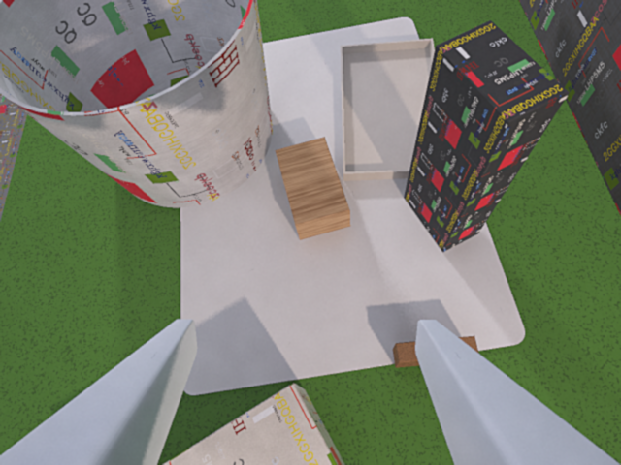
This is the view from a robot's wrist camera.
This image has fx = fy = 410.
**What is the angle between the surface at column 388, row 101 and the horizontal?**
roughly 0°

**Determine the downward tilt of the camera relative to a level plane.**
roughly 65°

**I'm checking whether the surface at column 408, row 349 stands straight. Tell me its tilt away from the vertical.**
roughly 90°

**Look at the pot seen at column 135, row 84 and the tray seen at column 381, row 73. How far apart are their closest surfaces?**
roughly 8.1 cm

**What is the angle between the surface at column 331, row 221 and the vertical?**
roughly 0°

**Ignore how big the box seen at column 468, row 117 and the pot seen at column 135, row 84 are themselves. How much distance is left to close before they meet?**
roughly 14.6 cm

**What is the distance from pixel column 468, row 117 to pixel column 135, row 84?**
roughly 41.8 cm

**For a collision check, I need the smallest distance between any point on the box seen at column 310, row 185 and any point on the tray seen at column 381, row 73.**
roughly 0.9 cm

